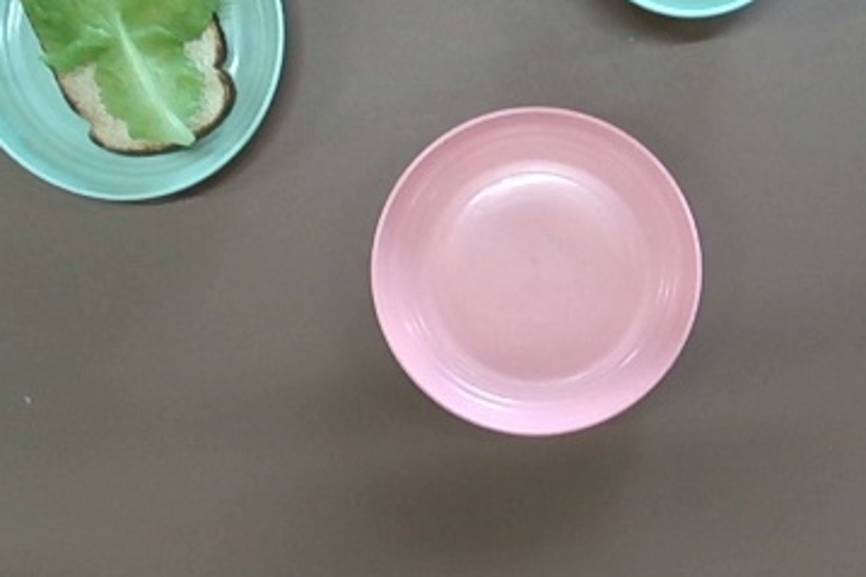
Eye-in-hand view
camera-to-pink plate @ (536, 249) distance - 57.5cm
d(the pink plate @ (536, 249), the pale green oval plate @ (15, 97)) - 33.2cm
width of the pink plate @ (536, 249) in scene - 19.6cm
camera depth of the pale green oval plate @ (15, 97) - 56.7cm
